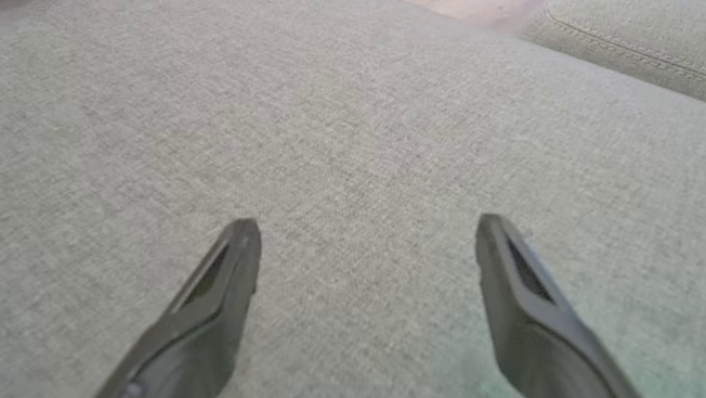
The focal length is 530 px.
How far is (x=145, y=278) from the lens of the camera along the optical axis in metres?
0.116

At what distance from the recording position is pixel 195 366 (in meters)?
0.078

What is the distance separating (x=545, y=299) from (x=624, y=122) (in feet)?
0.462

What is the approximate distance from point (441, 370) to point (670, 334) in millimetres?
54

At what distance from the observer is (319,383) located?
10.0 cm

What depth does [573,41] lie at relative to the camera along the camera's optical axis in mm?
422

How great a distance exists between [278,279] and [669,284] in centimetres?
9.3

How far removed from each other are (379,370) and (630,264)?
71 mm

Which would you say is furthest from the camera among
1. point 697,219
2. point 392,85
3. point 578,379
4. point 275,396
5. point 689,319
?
point 392,85

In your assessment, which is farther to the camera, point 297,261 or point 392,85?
point 392,85

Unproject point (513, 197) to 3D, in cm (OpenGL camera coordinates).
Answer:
(4.4, 0.0, -14.7)

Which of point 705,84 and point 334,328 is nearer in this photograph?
point 334,328

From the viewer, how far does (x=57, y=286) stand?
0.114 m

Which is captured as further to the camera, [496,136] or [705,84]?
[705,84]

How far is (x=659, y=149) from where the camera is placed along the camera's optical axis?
0.594 feet

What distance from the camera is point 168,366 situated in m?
0.074

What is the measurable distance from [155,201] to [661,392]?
4.76 inches

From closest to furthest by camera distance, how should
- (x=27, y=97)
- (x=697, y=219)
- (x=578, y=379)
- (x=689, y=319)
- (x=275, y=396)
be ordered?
(x=578, y=379), (x=275, y=396), (x=689, y=319), (x=697, y=219), (x=27, y=97)

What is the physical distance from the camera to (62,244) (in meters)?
0.123

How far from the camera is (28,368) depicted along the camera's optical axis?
3.90 inches

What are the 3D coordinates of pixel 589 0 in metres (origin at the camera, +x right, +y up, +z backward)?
(0.201, 0.169, -0.446)

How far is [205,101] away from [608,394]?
0.146 metres

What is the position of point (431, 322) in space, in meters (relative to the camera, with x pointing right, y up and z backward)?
(0.016, -0.026, -0.112)
